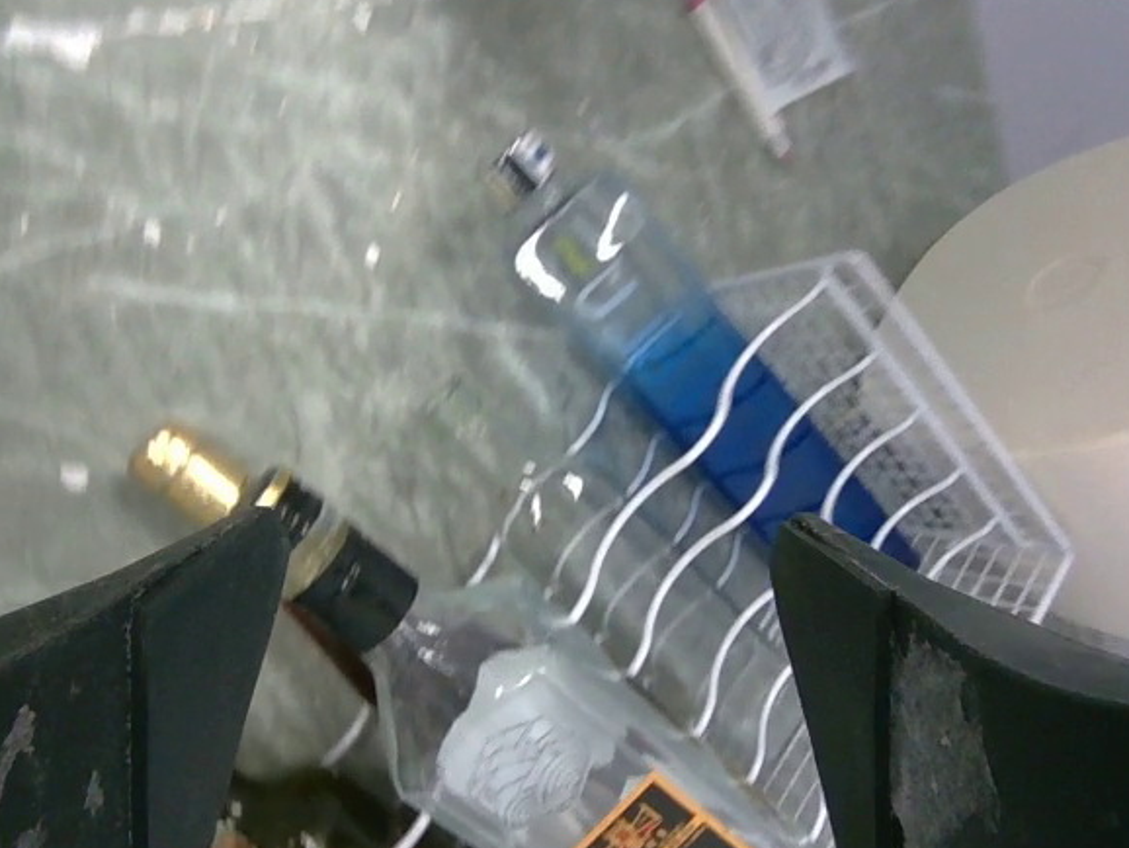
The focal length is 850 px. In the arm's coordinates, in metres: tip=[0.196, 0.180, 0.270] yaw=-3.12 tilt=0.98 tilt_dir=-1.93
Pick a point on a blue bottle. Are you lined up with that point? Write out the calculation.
Blue bottle: pixel (598, 258)
Where the gripper would land if it went straight down: (273, 466)
Error right in the image ≈ 0.130 m
Error up in the image ≈ 0.094 m
Image right, in the arm's axes = (cos(yaw), sin(yaw)) = (cos(-3.12), sin(-3.12)) = (-1.000, -0.022)
Image up, in the arm's axes = (-sin(yaw), cos(yaw)) = (0.022, -1.000)
Move = error right × image right + error up × image up = 0.130 × (-1.000, -0.022) + 0.094 × (0.022, -1.000) = (-0.128, -0.097) m
New position = tip + move = (0.196, 0.180) + (-0.128, -0.097) = (0.068, 0.083) m
Distance to move = √((-0.128)² + (-0.097)²) = 0.161 m
Lined up (within 0.02 m)? 0.161 ≥ 0.02, so no
